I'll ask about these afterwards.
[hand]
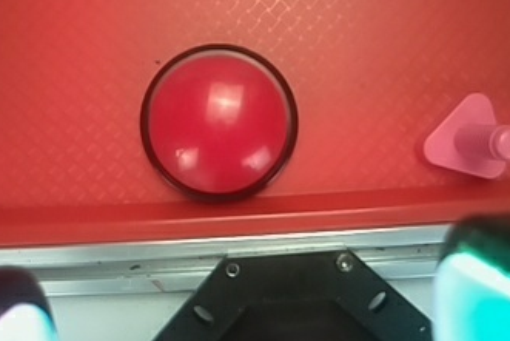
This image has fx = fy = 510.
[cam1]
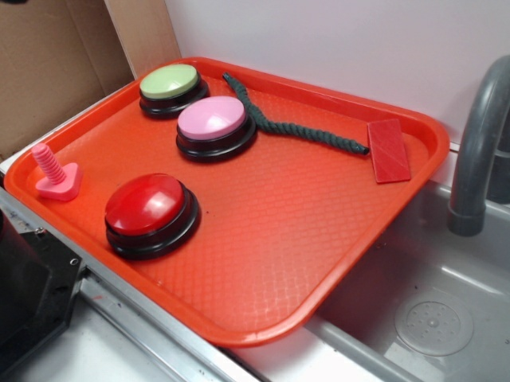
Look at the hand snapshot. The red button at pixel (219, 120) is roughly 80 mm across.
